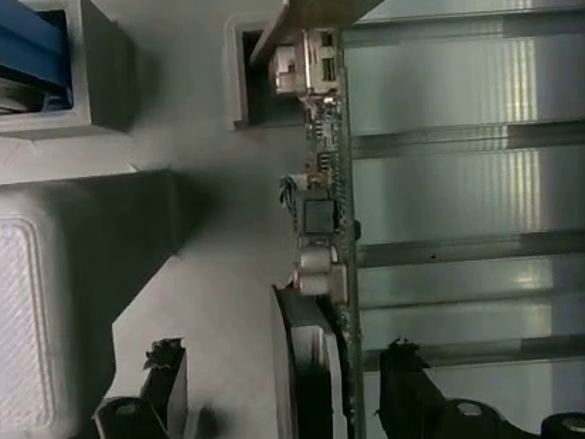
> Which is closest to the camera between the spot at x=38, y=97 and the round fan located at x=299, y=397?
the round fan located at x=299, y=397
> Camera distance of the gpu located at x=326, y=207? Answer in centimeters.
about 13 centimeters
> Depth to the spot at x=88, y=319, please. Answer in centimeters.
about 6 centimeters
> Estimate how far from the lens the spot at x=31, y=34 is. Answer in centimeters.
about 13 centimeters
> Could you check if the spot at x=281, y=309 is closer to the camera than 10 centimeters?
nope
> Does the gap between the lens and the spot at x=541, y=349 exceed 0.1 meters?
yep
